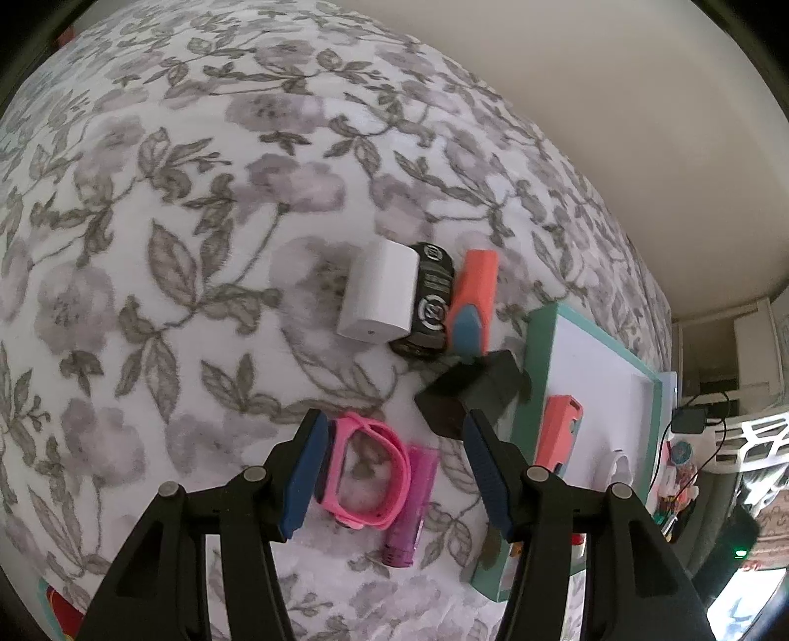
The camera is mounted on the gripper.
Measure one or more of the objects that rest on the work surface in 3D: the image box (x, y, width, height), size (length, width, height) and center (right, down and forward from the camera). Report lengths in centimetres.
- white cylinder: [337, 238, 82, 106]; [4.6, 2.9, 4.0]; [-1.1, -1.2, 15.4] cm
- orange stapler: [445, 250, 54, 107]; [6.8, 2.8, 4.4]; [4.1, -1.3, 17.5] cm

